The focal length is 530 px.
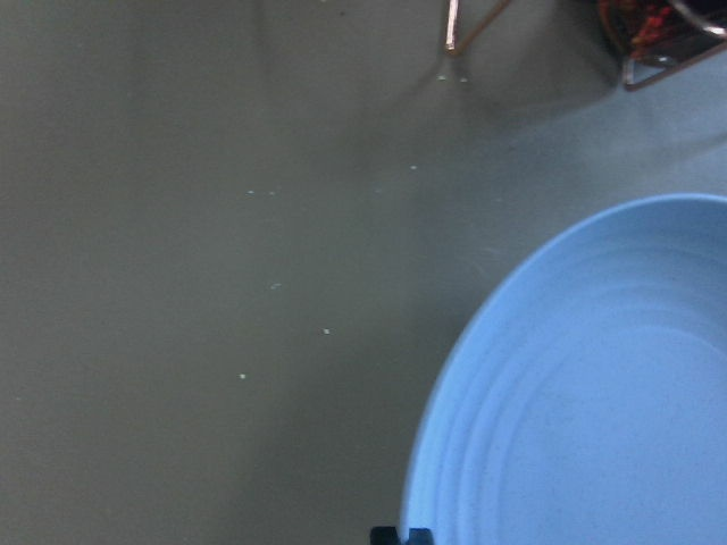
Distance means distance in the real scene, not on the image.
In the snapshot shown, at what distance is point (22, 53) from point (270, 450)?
0.178 m

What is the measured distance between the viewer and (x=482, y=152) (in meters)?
0.234

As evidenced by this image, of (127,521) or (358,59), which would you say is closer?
(127,521)

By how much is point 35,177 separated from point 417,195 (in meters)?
0.148

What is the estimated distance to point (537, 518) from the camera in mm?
205

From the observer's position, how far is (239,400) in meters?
0.209

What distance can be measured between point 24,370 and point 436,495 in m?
0.157

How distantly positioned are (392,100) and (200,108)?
0.259ft

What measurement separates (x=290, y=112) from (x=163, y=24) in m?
0.059

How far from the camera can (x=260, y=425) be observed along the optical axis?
211mm

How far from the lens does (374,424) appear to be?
22.1 centimetres

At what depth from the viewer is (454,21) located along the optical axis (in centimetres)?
23.2

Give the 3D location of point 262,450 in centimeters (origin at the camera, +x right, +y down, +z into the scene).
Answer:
(-4.0, 7.0, 21.1)

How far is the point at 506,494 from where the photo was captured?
0.202 metres

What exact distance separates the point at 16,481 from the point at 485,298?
0.646ft

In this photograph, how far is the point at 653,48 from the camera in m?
0.238

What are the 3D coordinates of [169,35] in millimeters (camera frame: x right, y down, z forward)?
(-76, -94, 207)

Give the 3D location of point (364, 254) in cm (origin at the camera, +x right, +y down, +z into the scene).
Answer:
(0.0, -0.9, 22.1)

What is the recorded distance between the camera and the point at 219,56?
0.692 ft
